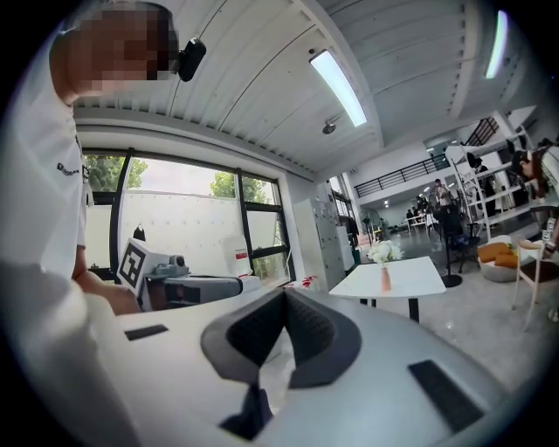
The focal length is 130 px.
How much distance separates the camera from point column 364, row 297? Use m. 0.64 metres
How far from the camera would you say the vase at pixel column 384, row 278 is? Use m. 0.62 metres
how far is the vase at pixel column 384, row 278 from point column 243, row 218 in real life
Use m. 1.89 metres
